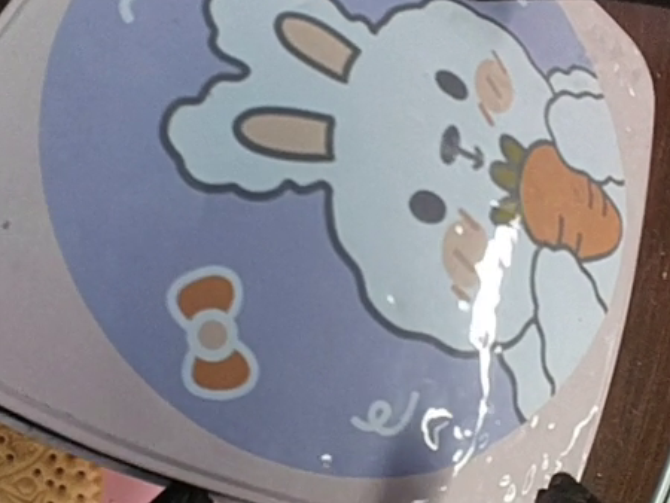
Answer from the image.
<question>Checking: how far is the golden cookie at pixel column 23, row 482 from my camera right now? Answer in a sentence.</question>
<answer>In this image, the depth of the golden cookie at pixel column 23, row 482 is roughly 11.4 cm.</answer>
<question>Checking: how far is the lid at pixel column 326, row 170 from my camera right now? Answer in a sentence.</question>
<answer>In this image, the depth of the lid at pixel column 326, row 170 is roughly 10.2 cm.</answer>
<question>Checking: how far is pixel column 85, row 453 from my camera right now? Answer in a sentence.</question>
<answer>In this image, the depth of pixel column 85, row 453 is roughly 8.4 cm.</answer>
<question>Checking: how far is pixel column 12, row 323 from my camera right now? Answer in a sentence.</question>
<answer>In this image, the depth of pixel column 12, row 323 is roughly 7.7 cm.</answer>
